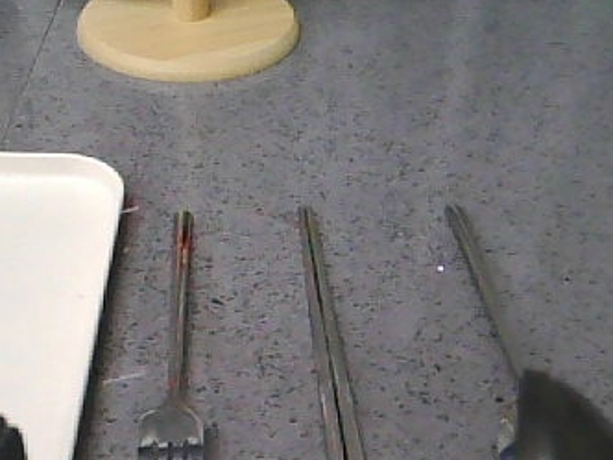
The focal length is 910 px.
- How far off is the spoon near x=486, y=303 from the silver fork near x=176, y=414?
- About 150 millimeters.
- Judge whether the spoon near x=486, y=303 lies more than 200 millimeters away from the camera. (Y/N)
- Y.
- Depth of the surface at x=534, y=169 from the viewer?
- About 499 millimeters.
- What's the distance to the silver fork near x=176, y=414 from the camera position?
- About 337 millimeters.
